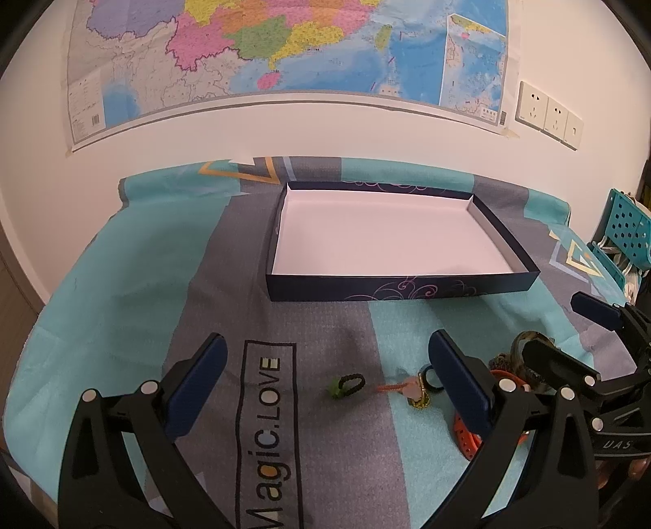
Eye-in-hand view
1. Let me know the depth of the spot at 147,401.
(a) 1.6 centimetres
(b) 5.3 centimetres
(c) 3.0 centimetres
b
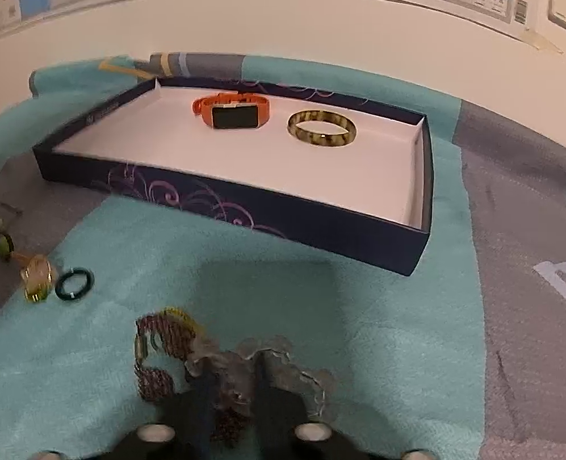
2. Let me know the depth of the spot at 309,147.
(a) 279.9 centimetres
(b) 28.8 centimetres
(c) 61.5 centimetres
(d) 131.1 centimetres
b
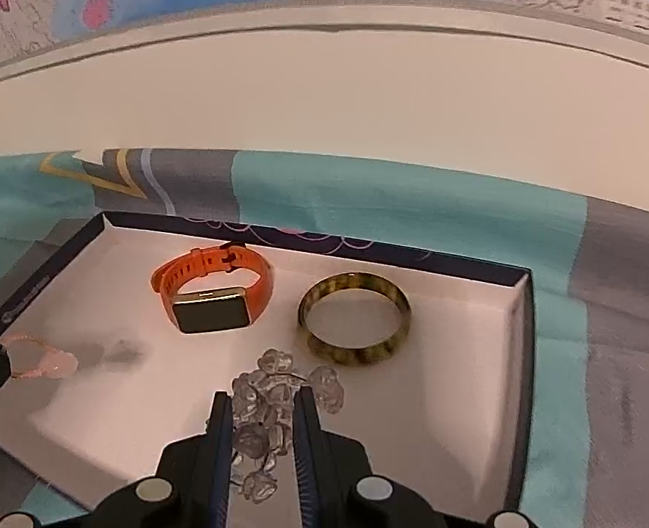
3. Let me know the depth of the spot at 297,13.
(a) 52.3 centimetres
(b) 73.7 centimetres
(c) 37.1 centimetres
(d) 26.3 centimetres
d
